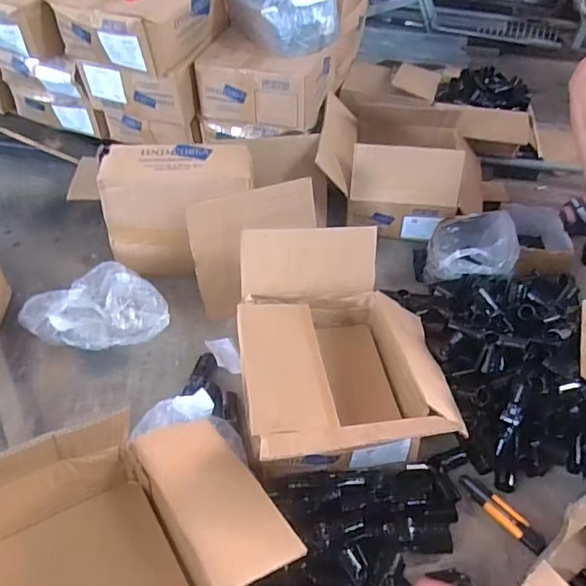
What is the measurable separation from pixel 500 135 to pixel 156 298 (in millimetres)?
1092

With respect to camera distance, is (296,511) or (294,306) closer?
(296,511)

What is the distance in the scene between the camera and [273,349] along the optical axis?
3.026 ft

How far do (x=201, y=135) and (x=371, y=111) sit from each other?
485 millimetres

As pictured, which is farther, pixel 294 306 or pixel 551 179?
pixel 551 179

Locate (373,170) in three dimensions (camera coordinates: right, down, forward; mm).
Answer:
(202, -306, 1304)

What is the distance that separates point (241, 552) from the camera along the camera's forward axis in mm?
641

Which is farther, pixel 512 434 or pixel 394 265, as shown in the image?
pixel 394 265

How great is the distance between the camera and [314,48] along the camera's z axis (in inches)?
51.18

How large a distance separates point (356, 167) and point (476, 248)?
0.355 meters

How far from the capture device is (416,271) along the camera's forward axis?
1.325 metres

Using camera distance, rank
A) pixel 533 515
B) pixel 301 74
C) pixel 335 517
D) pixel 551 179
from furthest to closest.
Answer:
pixel 551 179 > pixel 301 74 > pixel 533 515 > pixel 335 517

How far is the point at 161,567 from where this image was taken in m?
0.686

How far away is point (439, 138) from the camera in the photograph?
4.951 feet

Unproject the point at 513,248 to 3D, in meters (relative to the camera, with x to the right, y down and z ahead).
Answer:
(0.511, -0.102, 1.210)

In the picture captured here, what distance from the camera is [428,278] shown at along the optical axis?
4.109 feet

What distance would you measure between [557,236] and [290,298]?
0.765 meters

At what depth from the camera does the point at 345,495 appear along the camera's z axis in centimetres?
79.3

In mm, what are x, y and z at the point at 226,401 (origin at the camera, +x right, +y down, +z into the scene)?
(-123, 200, 963)

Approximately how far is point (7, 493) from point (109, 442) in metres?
0.155

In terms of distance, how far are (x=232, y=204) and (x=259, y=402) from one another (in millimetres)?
474

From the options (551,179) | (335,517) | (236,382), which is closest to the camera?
(335,517)

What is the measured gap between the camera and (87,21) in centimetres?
121.1
